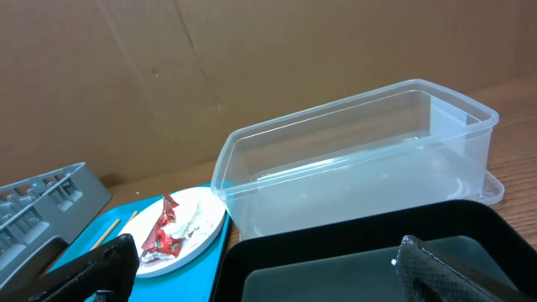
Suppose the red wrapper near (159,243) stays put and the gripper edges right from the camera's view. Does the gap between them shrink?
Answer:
no
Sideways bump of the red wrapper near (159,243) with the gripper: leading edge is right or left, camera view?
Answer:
left
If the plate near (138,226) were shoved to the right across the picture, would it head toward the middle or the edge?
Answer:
the middle
